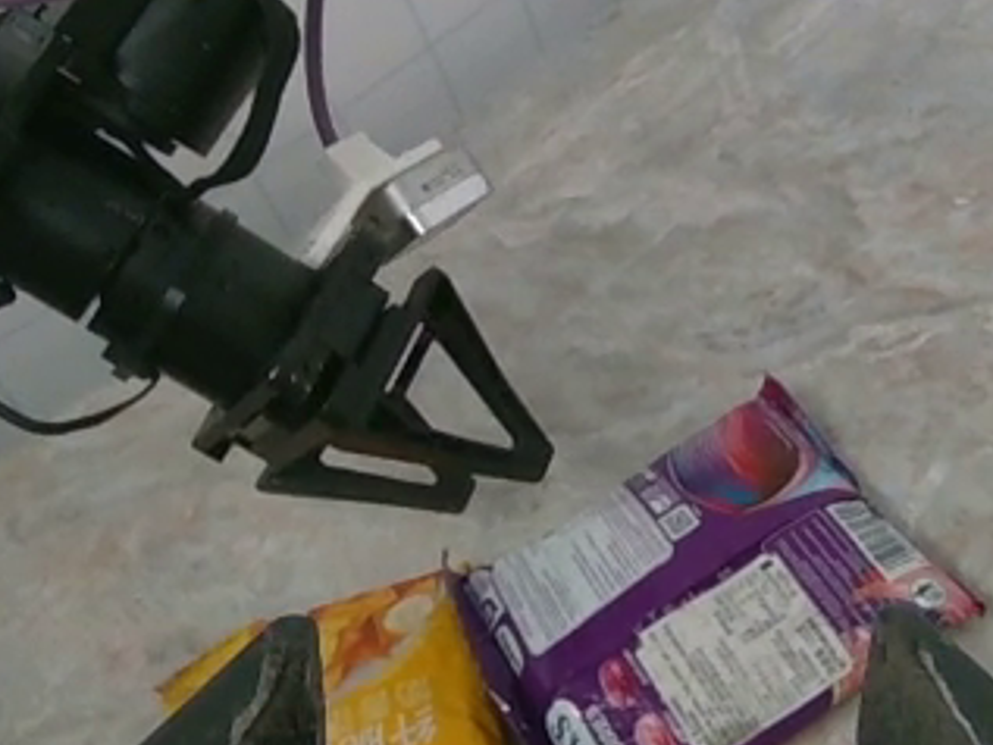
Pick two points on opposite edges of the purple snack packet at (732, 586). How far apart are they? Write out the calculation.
True size ≈ 14.3 cm
Opposite edges: (521, 734), (861, 498)
Size in the image = √((861 − 521)² + (734 − 498)²) = 414 px
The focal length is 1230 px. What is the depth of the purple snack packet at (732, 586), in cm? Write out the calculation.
Distance from the camera = focal length × true size ÷ size in the image = 1230 × 14.3 ÷ 414 = 42.5 cm
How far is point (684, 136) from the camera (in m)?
0.71
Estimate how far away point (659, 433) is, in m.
0.53
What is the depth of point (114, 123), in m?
0.38
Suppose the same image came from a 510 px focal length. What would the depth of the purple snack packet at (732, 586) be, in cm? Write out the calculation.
Distance from the camera = focal length × true size ÷ size in the image = 510 × 14.3 ÷ 414 = 17.6 cm
